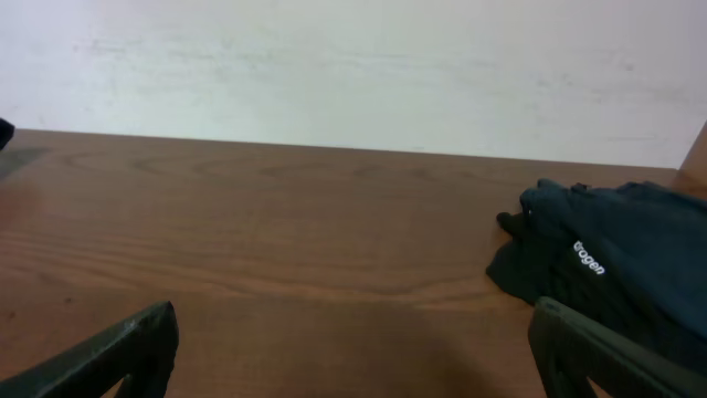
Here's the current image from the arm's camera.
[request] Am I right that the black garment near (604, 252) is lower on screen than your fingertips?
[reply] No.
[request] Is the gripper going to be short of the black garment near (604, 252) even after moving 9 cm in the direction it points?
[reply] Yes.
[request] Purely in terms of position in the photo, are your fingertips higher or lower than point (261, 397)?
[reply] Higher.
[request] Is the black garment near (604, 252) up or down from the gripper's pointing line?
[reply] Down.
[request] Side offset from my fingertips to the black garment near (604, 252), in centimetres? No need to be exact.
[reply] Right by 23 cm.
